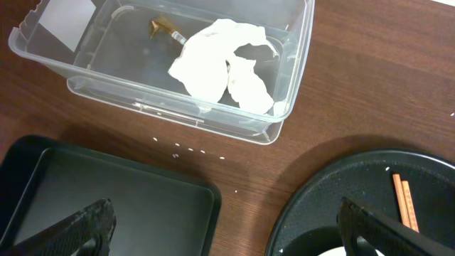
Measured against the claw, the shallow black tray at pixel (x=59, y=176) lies left.
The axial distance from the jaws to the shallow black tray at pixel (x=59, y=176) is 0.18m.
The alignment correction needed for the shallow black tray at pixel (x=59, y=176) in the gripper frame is 0.23m left and 0.13m down.
